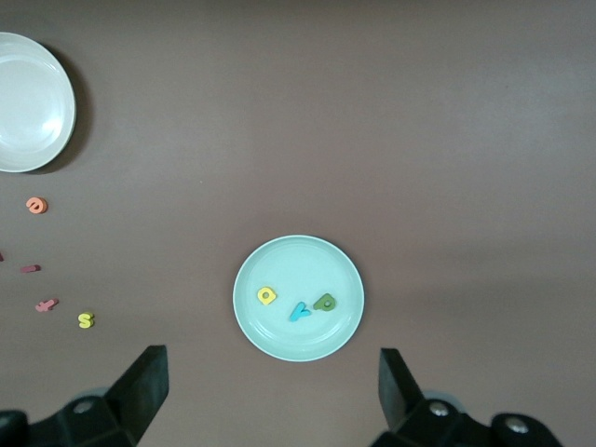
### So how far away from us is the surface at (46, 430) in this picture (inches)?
Approximately 4.0 inches.

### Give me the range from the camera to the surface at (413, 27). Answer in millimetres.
Approximately 512 millimetres.

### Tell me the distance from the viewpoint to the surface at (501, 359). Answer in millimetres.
Approximately 562 millimetres.

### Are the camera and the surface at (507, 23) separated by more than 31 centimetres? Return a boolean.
True

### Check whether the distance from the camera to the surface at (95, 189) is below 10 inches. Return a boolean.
False

